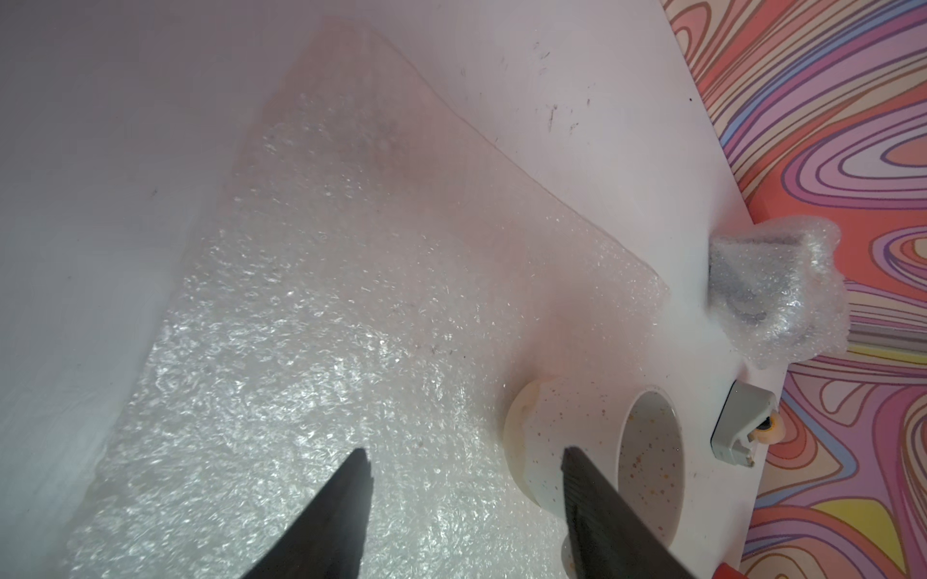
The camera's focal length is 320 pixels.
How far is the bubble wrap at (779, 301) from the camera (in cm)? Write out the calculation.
True size ≈ 17.1 cm
Endpoints: (769, 220), (787, 362)
Size in the image = √((787 − 769)² + (362 − 220)²) = 143 px
Distance = focal length × true size / size in the image = 320 × 17.1 / 143 = 38.3 cm
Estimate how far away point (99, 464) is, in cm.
13.7
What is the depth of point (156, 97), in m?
0.138
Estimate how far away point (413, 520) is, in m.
0.220
